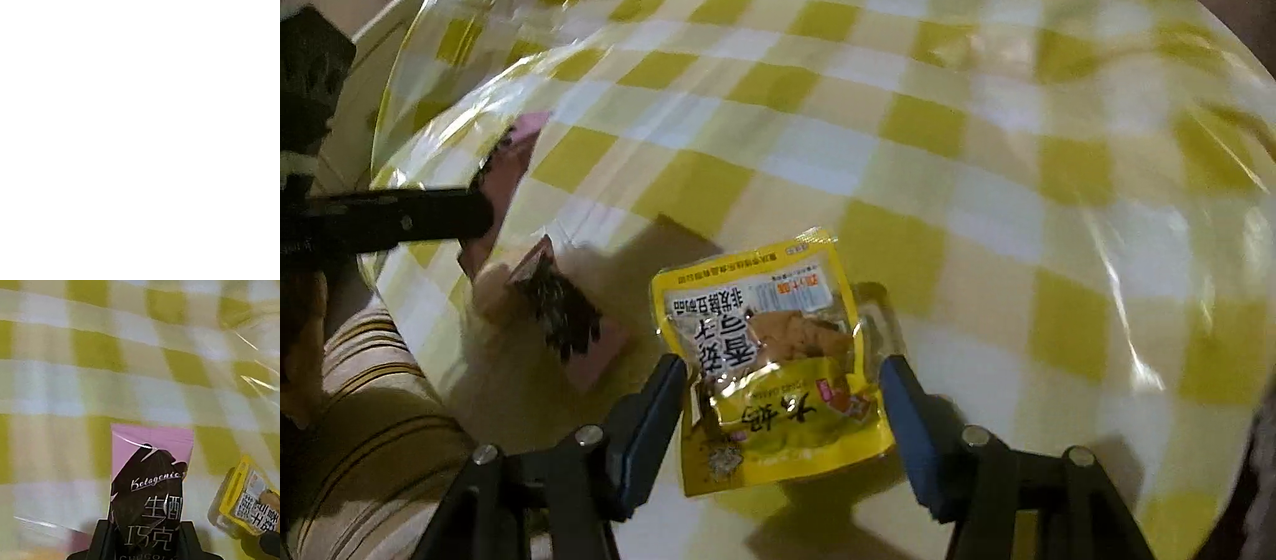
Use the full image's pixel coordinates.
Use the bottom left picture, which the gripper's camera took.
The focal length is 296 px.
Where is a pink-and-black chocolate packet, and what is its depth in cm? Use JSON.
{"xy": [149, 501], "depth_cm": 11.6}
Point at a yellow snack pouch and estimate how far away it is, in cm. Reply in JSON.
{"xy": [254, 506], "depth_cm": 20.5}
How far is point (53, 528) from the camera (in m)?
0.175
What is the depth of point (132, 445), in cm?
11.9
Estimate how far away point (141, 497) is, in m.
0.116
